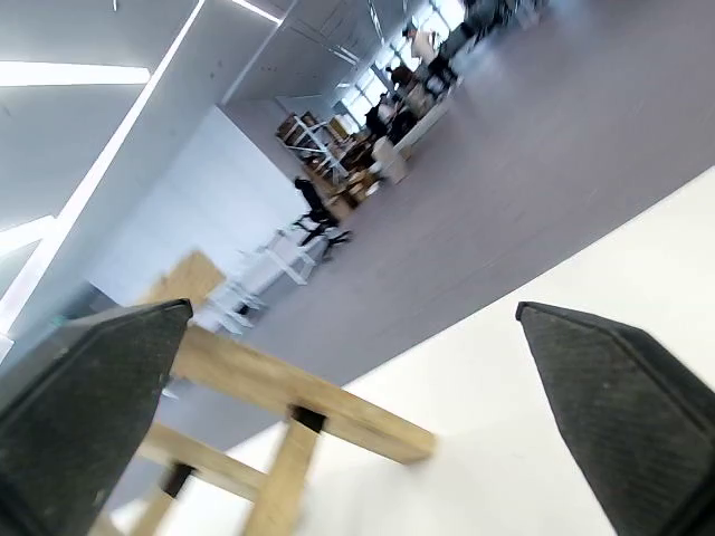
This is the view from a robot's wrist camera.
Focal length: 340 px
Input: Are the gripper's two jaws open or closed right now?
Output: Open
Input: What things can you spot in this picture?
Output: I can see two dark gripper jaws, a wooden frame on a white surface, a black office chair, white metal frames, shelving with boxes, some people and ceiling lights.
Input: Estimate the true distance between the crossbar @ <304, 401> and point <517, 495>.
Output: 140 mm.
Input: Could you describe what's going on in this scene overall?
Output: The view is a tilted look across a large indoor workspace with a grey floor and bright strip lights. In front, two dark gripper jaws are spread above a white surface, with a light wooden frame near the left one. Farther back there are a black office chair, cluttered shelving and a few people near tall windows.
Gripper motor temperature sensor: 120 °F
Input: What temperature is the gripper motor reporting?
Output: 120 °F
